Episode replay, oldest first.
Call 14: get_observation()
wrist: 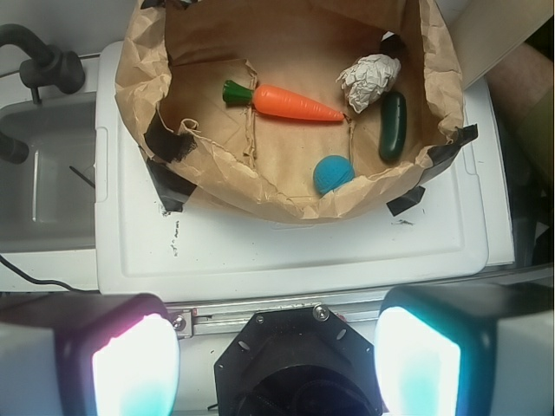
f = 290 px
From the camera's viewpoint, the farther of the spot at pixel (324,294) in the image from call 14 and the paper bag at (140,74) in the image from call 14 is the spot at pixel (324,294) in the image from call 14.
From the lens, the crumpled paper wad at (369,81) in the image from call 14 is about 0.258 m away.
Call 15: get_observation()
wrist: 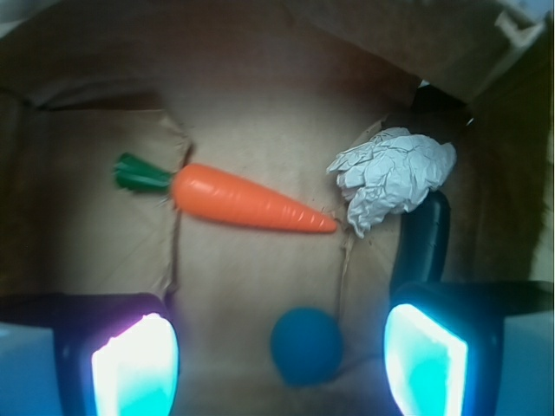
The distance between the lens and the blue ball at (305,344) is 0.144 m.
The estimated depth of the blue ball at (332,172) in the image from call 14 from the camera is 0.269 m.
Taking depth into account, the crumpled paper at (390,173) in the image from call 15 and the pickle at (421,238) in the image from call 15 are 0.055 m apart.
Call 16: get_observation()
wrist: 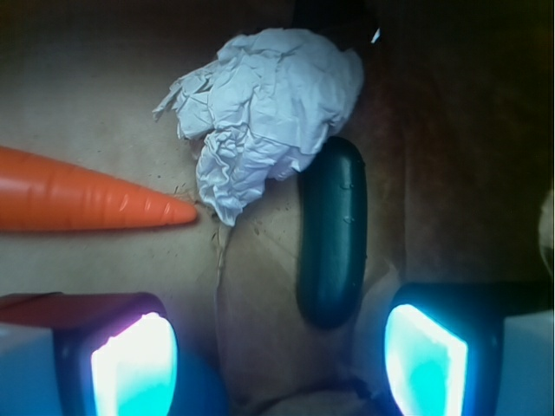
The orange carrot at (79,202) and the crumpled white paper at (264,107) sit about 0.063 m from each other.
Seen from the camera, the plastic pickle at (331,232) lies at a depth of 0.106 m.
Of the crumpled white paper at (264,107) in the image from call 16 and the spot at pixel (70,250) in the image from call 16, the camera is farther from the spot at pixel (70,250) in the image from call 16.
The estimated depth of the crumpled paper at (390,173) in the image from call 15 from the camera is 0.127 m.
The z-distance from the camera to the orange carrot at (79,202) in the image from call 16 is 0.086 m.
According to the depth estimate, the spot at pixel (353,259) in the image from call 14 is 0.290 m from the camera.
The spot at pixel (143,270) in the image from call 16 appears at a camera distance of 0.102 m.
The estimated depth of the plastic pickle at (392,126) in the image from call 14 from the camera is 0.285 m.
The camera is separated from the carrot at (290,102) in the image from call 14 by 0.285 m.
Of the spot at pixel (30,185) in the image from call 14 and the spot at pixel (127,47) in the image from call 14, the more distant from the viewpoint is the spot at pixel (30,185) in the image from call 14.
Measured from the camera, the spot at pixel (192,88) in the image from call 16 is 0.074 m away.
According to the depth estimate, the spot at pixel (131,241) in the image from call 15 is 0.167 m from the camera.
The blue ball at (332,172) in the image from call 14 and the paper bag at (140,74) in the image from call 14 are 0.179 m apart.
